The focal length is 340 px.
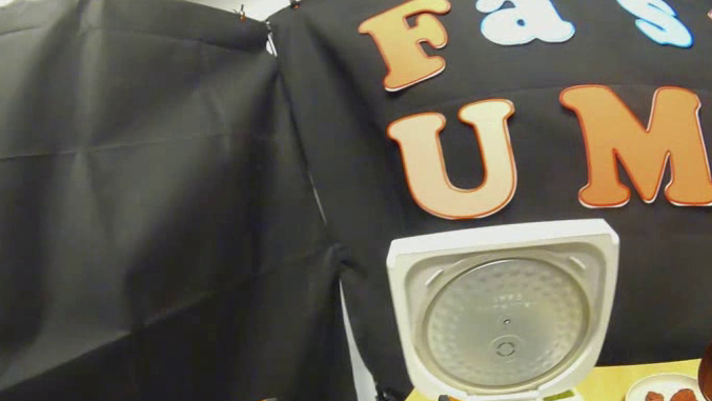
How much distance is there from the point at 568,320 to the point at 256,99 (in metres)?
1.04

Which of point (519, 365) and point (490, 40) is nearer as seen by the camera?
point (519, 365)

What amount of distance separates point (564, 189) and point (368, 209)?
0.57m

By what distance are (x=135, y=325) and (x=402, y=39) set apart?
42.47 inches

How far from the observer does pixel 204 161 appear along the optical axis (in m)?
0.77

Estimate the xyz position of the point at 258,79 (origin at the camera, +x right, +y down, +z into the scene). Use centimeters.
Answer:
(-32.2, -48.3, 105.7)

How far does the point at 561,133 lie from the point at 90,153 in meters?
1.00

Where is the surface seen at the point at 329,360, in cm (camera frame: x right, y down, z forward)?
(-8.6, 58.6, 97.6)

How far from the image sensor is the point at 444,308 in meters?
0.34

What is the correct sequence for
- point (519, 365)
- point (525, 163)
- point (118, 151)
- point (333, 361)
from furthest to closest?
point (333, 361), point (525, 163), point (118, 151), point (519, 365)

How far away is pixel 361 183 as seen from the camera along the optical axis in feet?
3.41

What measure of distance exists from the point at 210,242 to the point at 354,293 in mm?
527

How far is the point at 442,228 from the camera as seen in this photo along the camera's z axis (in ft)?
2.88

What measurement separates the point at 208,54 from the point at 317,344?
1103mm

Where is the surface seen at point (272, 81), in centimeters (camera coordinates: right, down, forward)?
(-28.6, -49.4, 111.7)

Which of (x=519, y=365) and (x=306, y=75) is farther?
(x=306, y=75)

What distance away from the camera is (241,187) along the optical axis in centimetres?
84.7

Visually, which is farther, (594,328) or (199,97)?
(199,97)

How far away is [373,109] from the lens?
1.01 m

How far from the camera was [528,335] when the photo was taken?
31.2cm

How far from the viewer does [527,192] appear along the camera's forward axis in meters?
0.71

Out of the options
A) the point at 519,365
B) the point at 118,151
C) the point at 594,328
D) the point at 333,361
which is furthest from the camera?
the point at 333,361

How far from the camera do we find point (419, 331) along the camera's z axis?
1.134 feet
